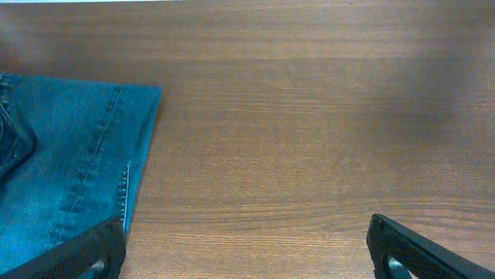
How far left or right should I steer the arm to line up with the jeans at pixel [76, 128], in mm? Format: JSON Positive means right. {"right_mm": -231}
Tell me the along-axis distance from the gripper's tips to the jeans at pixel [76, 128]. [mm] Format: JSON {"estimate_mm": 236}
